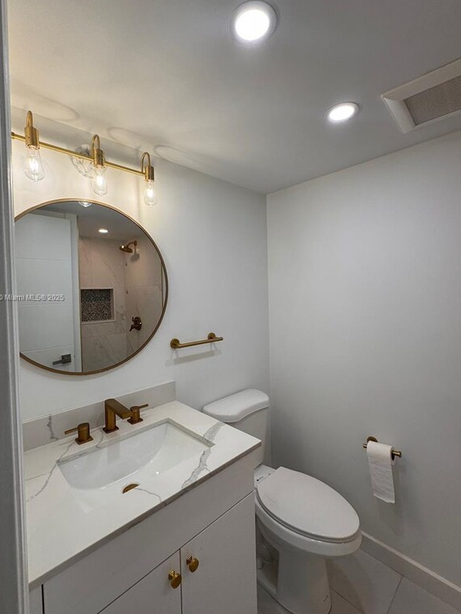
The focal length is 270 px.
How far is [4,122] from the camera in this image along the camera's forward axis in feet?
1.15

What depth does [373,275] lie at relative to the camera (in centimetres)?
157

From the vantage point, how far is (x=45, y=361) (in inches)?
42.0

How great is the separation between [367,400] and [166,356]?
3.85 feet

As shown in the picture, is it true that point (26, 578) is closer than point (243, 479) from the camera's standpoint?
Yes

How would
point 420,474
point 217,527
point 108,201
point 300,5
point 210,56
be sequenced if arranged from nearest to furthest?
point 300,5
point 210,56
point 217,527
point 108,201
point 420,474

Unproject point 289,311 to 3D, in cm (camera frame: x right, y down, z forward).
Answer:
(41, 3, 197)

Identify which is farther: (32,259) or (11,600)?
(32,259)

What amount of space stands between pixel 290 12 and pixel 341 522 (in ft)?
6.12

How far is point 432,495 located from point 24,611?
1758mm

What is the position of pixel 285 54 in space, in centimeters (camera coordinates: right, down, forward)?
(17, -78, 82)

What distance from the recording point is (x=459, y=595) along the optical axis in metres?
1.40

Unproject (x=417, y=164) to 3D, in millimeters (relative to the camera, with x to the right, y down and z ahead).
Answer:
(937, -721, 1395)

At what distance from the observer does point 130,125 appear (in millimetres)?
1125

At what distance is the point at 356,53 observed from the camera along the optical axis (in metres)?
0.84

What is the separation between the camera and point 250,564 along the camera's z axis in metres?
1.11

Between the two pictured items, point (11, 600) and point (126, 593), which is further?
point (126, 593)

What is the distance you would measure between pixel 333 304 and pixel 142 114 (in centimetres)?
143

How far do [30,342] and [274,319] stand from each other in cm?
151

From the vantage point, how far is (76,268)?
1.14m

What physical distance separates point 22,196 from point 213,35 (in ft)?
2.82

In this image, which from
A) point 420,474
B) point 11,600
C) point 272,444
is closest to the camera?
point 11,600

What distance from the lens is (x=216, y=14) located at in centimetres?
69
